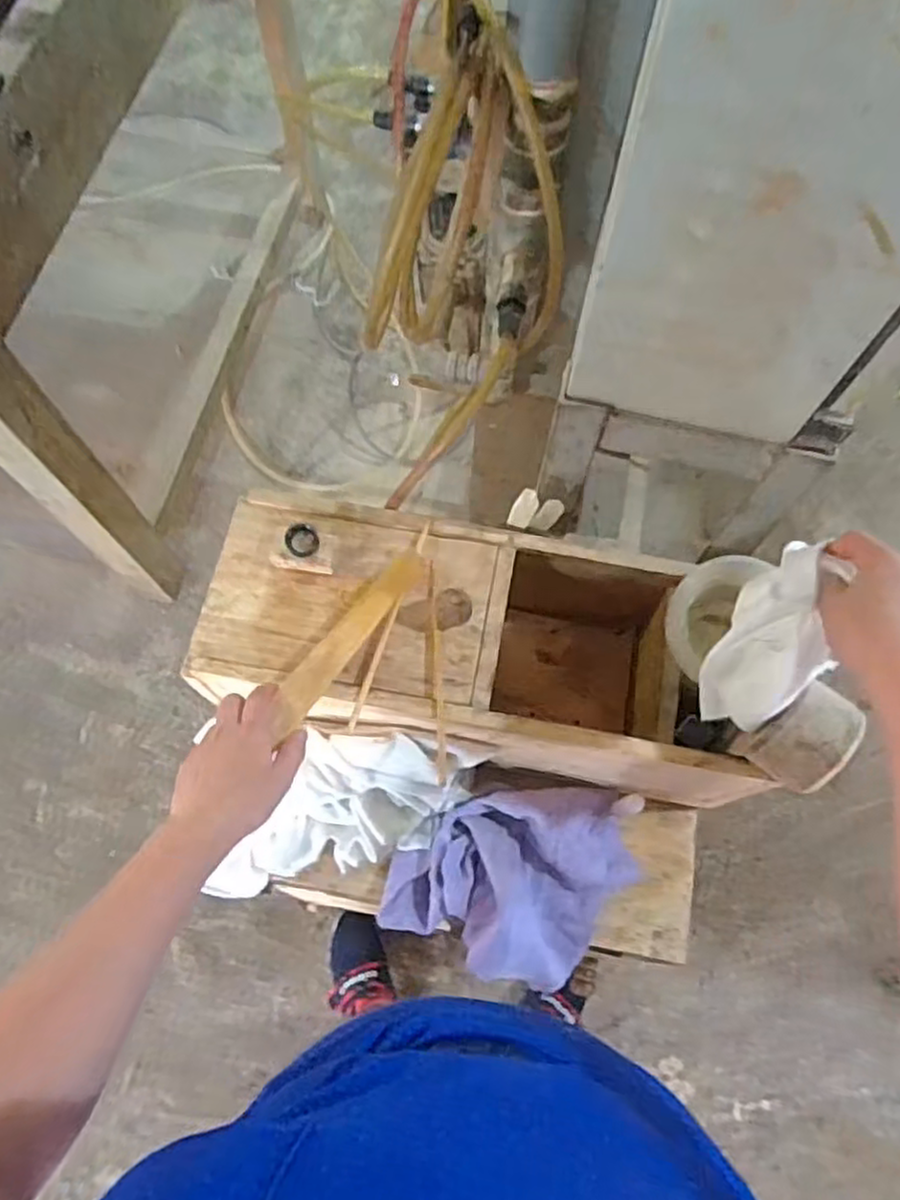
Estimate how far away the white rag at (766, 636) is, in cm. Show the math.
Edge pixels: (825, 544), (731, 723)
Physical size ~ 15.3 cm
Size in pixels = sqrt((825 - 731)**2 + (723 - 544)**2) = 202 px
Focal length ~ 720 px
Distance from the camera = focal length * physical size / size in pixels = 720 * 15.3 / 202 = 54.5 cm
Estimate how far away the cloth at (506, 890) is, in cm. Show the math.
Edge pixels: (385, 882), (635, 882)
Physical size ~ 24.9 cm
Size in pixels = 635 - 385 = 250 px
Distance from the camera = focal length * physical size / size in pixels = 720 * 24.9 / 250 = 71.7 cm
